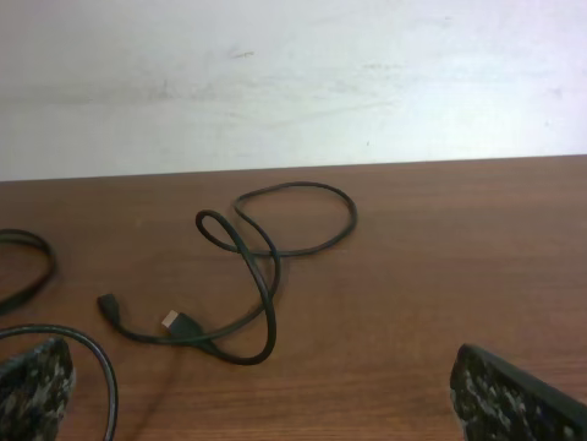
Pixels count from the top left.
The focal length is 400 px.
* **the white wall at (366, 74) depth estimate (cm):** 56
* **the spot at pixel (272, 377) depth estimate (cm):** 29
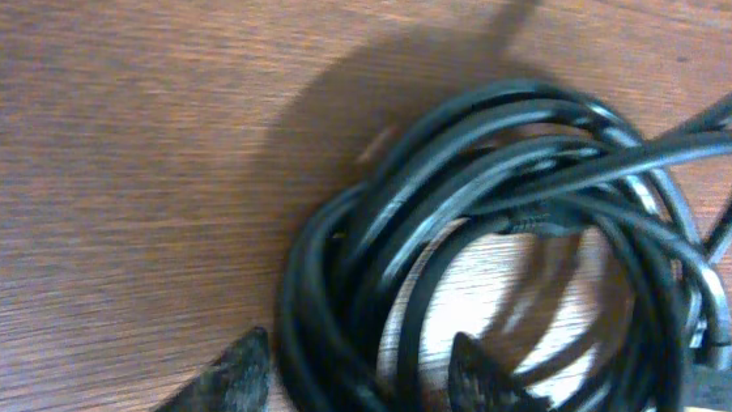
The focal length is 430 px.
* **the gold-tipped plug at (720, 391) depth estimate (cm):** 12
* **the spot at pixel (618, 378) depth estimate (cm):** 12
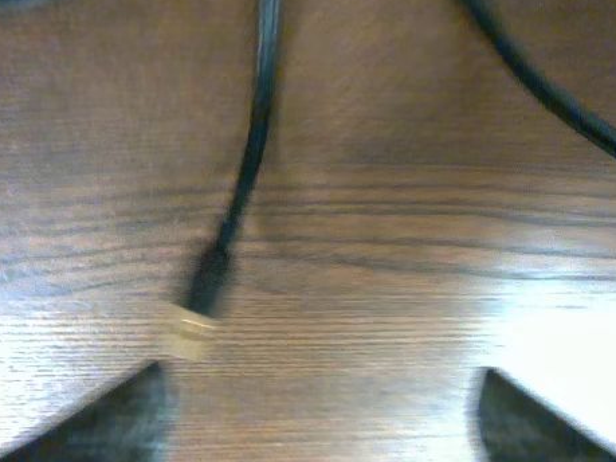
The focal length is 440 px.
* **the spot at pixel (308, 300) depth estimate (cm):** 15
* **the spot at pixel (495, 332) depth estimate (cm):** 16
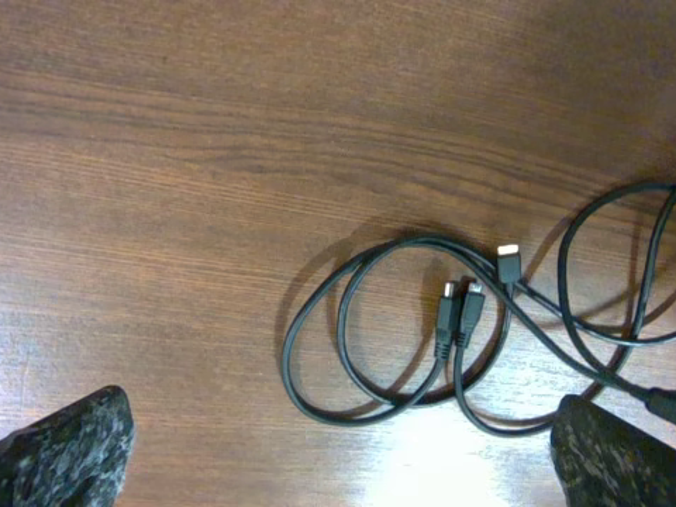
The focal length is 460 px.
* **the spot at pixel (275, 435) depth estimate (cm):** 31
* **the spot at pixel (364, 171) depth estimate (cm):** 28
